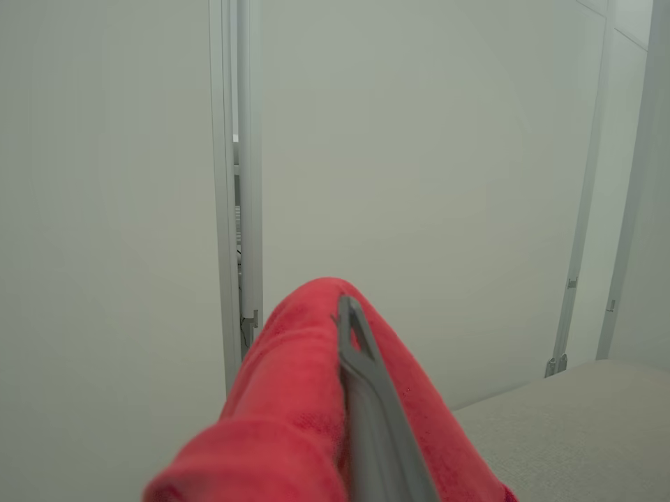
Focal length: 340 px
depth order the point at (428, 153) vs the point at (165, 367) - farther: the point at (428, 153)
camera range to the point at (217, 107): 52.5 cm
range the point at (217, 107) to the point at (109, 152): 16.7 cm
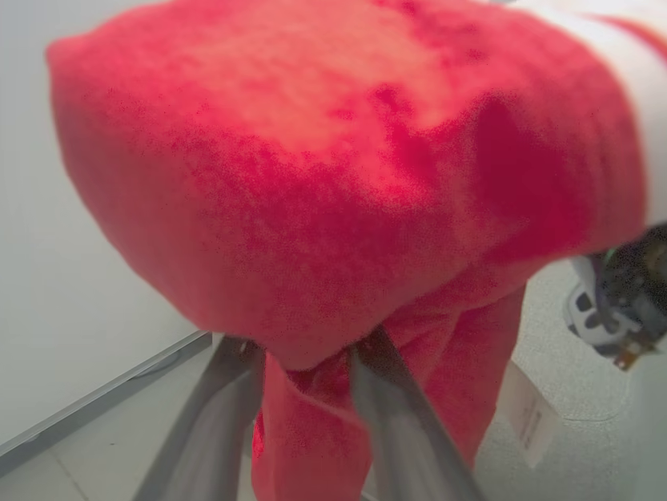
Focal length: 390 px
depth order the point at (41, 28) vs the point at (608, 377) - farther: the point at (41, 28)
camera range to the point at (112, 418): 73.6 cm
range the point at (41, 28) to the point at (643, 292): 67.4 cm
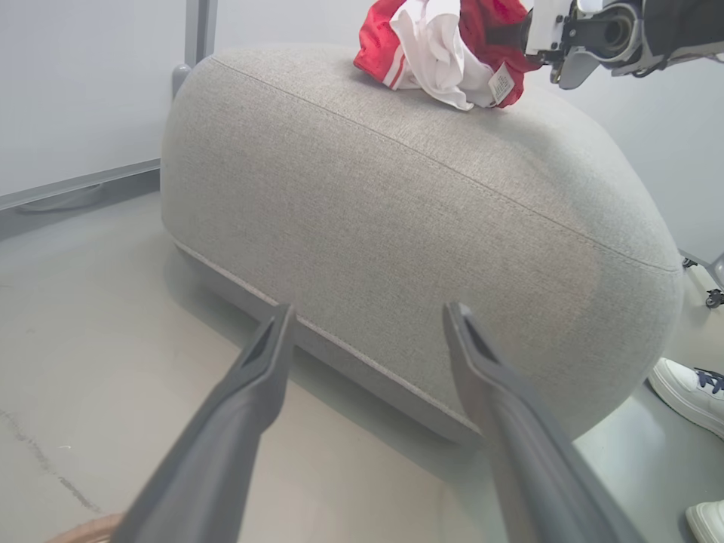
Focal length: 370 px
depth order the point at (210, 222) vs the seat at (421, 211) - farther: the point at (210, 222)
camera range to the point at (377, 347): 38.1 cm
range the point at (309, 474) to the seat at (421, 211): 30.5 cm
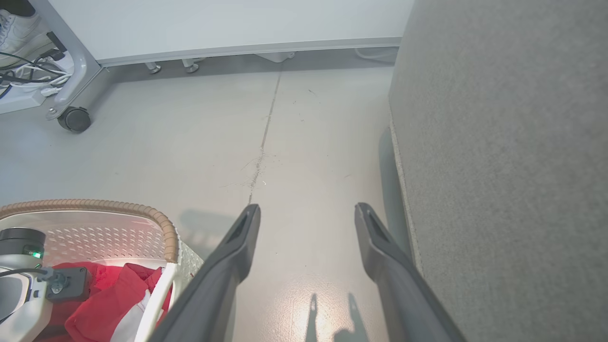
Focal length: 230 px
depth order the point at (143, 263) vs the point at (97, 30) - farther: the point at (97, 30)
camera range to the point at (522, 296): 9.9 cm
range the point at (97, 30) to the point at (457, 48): 70.7 cm
